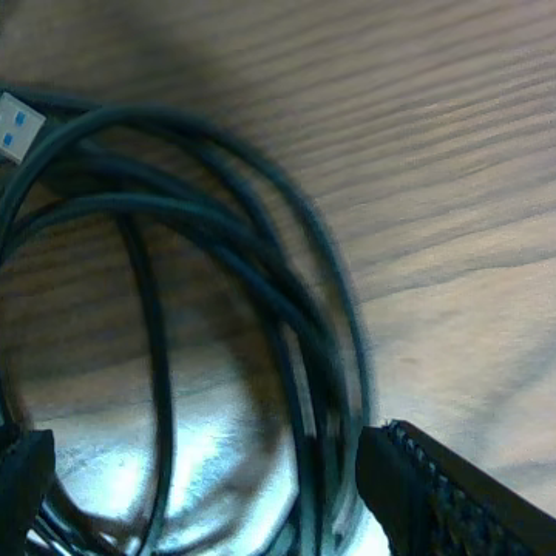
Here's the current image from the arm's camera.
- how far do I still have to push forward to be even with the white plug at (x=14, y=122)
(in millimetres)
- 57mm.
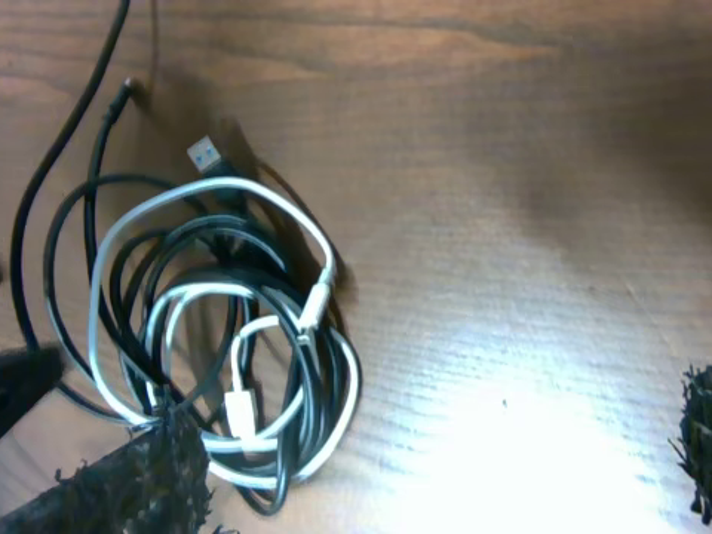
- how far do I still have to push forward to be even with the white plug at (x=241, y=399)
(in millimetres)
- 111mm.
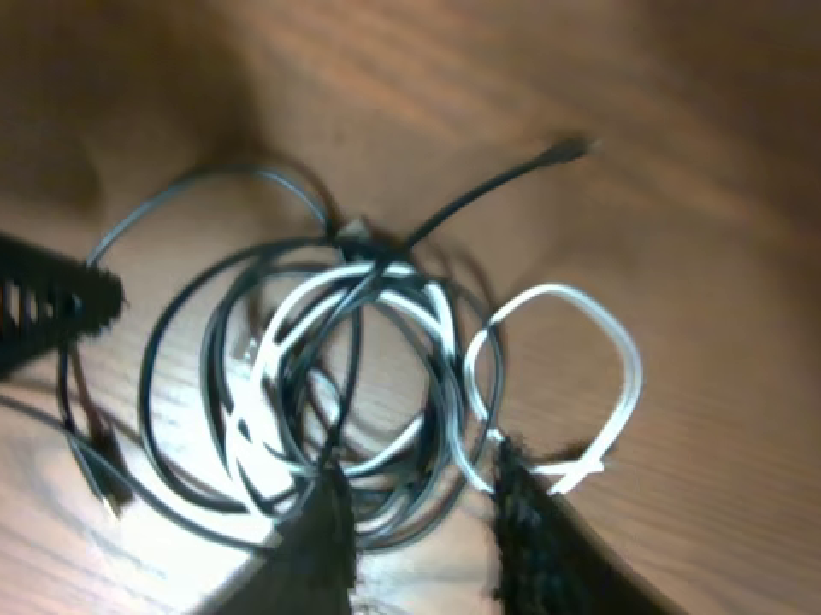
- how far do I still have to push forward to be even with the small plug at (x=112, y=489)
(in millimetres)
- 143mm.
